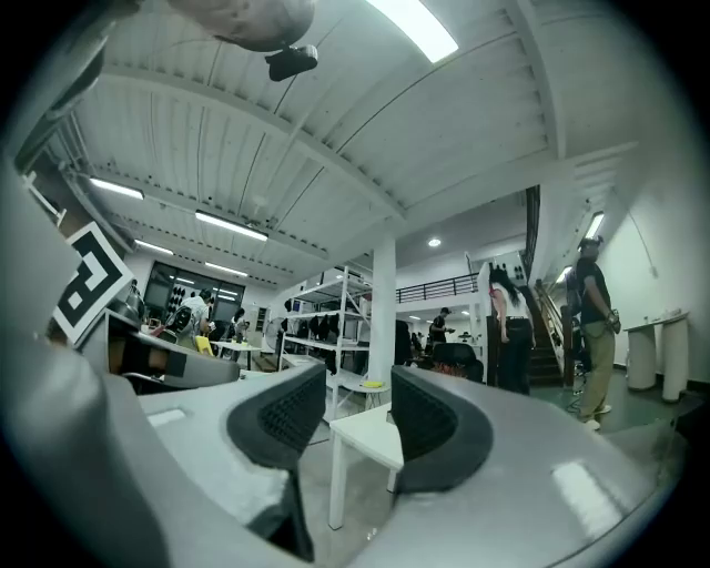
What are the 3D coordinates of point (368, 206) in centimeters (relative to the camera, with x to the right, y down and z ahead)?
(20.0, -108.9, 223.3)

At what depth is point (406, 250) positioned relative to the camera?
7.660 m

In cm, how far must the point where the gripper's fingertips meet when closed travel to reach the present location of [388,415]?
77.9

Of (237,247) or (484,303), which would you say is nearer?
(484,303)

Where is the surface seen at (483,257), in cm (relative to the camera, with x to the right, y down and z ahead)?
(577.1, -118.7, 643.8)

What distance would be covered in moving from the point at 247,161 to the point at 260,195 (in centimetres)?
43.6

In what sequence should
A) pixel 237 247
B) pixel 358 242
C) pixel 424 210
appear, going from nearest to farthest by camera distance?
pixel 424 210, pixel 358 242, pixel 237 247

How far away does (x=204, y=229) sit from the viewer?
2722mm

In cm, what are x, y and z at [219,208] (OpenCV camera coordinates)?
(-224.4, -126.6, 219.8)

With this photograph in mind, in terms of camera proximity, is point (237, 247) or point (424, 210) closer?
point (424, 210)

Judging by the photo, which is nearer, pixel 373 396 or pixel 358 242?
pixel 373 396

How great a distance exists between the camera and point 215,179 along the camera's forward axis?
1.644 m

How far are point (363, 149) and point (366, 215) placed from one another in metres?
1.059

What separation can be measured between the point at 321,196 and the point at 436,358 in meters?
2.248

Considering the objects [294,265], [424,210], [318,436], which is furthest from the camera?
[294,265]

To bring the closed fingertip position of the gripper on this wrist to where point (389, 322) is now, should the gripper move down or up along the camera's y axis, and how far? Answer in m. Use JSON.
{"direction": "down", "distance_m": 0.423}

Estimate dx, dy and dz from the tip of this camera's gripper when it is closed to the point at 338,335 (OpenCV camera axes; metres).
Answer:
(-0.168, 0.518, 1.711)

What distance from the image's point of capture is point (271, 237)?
9.215 feet

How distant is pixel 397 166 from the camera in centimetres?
157.7

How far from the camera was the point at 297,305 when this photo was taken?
635.0cm

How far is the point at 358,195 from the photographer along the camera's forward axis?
6.722 ft

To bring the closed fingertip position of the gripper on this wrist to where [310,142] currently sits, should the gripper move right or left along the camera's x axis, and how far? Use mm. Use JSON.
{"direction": "left", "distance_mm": 401}

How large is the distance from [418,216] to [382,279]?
37.64 inches

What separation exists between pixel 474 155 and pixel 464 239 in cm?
636.2

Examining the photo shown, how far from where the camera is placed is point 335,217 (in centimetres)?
252.1

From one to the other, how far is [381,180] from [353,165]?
0.377 metres

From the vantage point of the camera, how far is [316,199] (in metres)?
2.135
